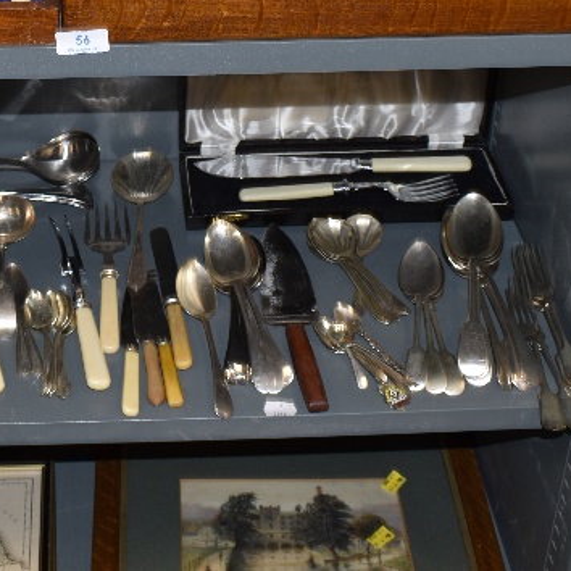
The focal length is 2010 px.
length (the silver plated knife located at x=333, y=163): 0.28m
